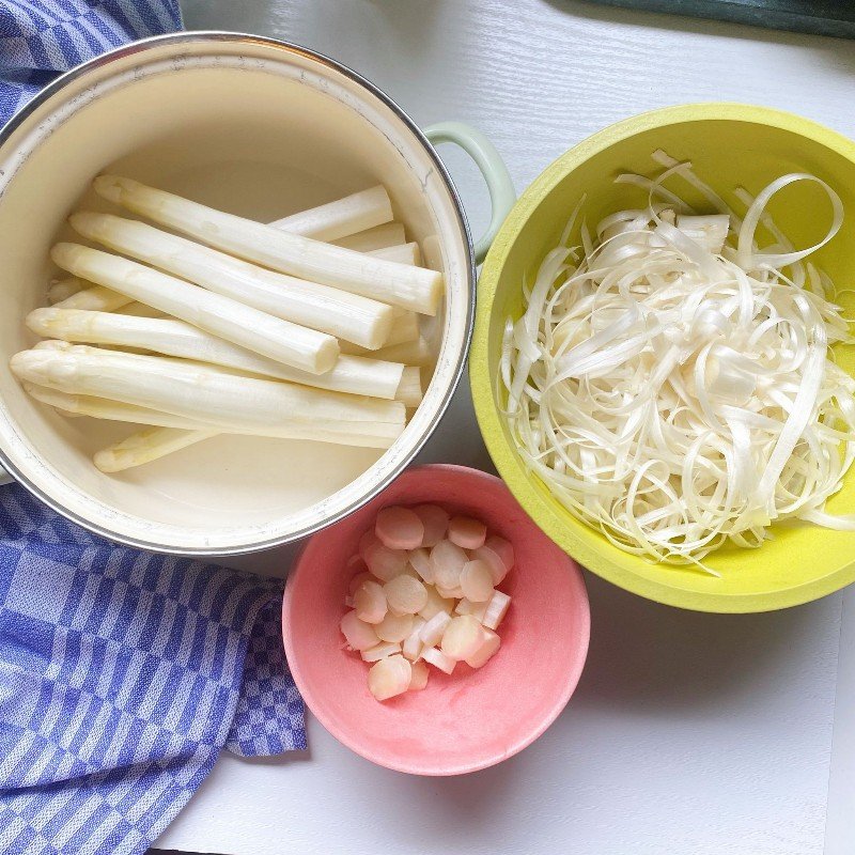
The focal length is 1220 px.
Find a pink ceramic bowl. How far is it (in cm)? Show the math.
Pixel: (466, 694)
Edges: (293, 670), (588, 612)
Size in pixels = sqrt((588 - 293)^2 + (670 - 612)^2) = 301 px
True size: about 15.8 cm
Depth = focal length * true size / size in pixels = 1220 * 15.8 / 301 = 64.0 cm
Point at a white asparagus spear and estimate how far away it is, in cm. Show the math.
Pixel: (202, 389)
Edges: (10, 360), (404, 418)
Size in pixels = sqrt((404 - 10)^2 + (418 - 360)^2) = 398 px
True size: about 19.4 cm
Depth = focal length * true size / size in pixels = 1220 * 19.4 / 398 = 59.5 cm
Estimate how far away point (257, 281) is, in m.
0.592
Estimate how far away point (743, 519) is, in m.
0.599
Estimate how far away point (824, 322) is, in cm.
62.6
